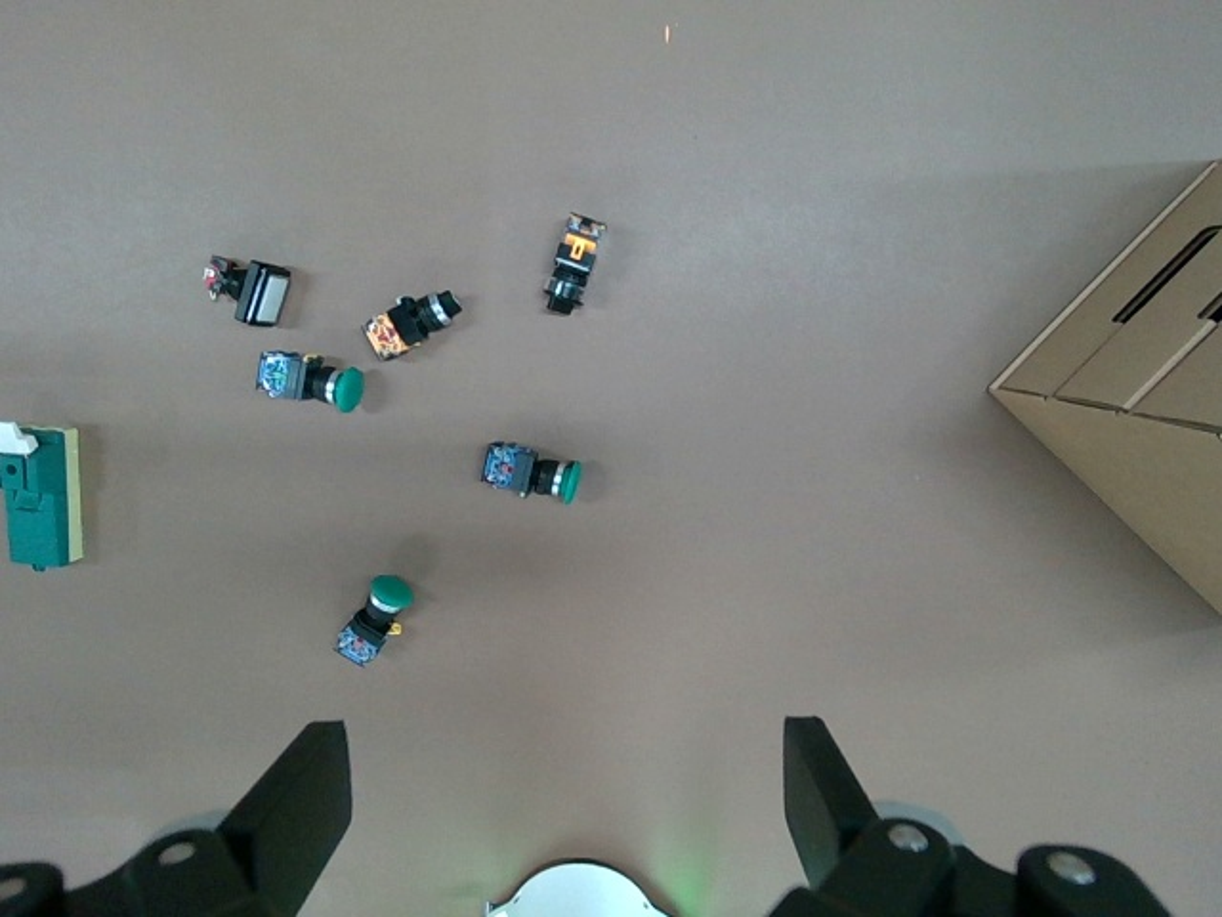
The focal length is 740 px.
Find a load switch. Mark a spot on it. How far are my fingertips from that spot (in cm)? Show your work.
Where the fingertips would meet: at (566, 730), depth ≈ 16.4 cm
Load switch: at (39, 497), depth ≈ 61.5 cm
Forward = object depth - fingertip depth = 61.5 - 16.4 = 45.1 cm
Right of the fingertips ≈ -47.4 cm
Down from the fingertips ≈ -2.9 cm
Straight-line distance = sqrt(forward^2 + right^2 + down^2) = sqrt(45.1^2 + (-47.4)^2 + (-2.9)^2) = 65.5 cm
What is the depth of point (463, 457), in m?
0.64
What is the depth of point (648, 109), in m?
0.58
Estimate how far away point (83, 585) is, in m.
0.67
